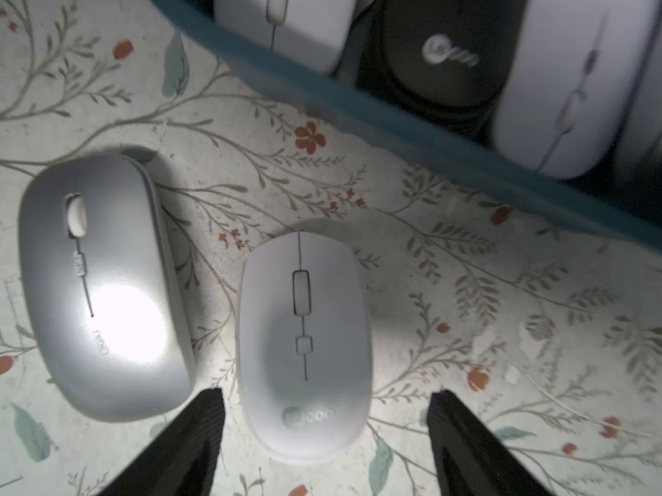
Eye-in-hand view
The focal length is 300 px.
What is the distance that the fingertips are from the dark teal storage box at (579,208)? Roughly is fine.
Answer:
Straight-line range from the fingertips to the dark teal storage box: 91 mm.
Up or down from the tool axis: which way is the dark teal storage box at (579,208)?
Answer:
In the gripper frame, pointing straight at the dark teal storage box at (579,208) requires the gripper to move up.
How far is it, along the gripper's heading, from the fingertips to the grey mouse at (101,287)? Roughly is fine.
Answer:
The axial distance from the jaws to the grey mouse at (101,287) is 32 mm.
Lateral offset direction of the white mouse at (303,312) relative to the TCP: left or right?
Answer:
From the hand's current position, the white mouse at (303,312) is to the left.
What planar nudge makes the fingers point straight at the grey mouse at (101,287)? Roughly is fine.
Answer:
The alignment correction needed for the grey mouse at (101,287) in the tool frame is 90 mm left and 20 mm up.
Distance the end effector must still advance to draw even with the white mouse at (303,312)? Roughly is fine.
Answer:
Measured along the approach axis, the fingertips are short of the white mouse at (303,312) by 32 mm.
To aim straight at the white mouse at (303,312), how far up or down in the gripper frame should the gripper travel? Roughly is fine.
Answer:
In the tool frame, the up-or-down offset from the tool line to the white mouse at (303,312) is 8 mm up.
